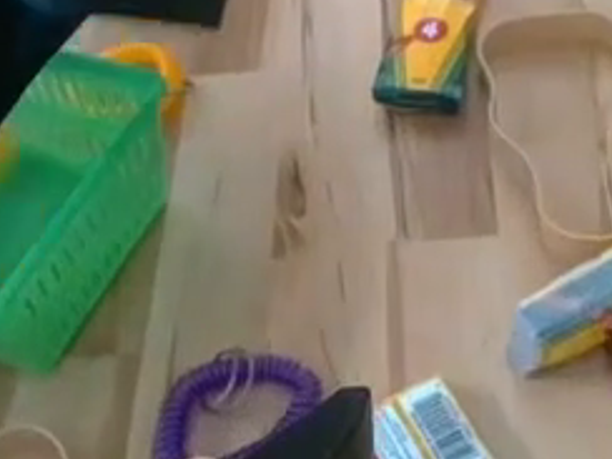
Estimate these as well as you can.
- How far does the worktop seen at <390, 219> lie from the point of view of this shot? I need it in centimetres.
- 32.2 cm.
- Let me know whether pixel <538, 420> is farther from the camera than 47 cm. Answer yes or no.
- No.
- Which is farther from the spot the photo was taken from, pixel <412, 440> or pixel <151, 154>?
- Pixel <151, 154>.
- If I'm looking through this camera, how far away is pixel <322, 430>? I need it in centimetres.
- 9.2 cm.
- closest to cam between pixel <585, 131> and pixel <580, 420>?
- Pixel <580, 420>.
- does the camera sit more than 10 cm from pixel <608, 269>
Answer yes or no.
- Yes.
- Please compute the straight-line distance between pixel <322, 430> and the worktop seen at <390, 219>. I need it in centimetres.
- 23.5 cm.
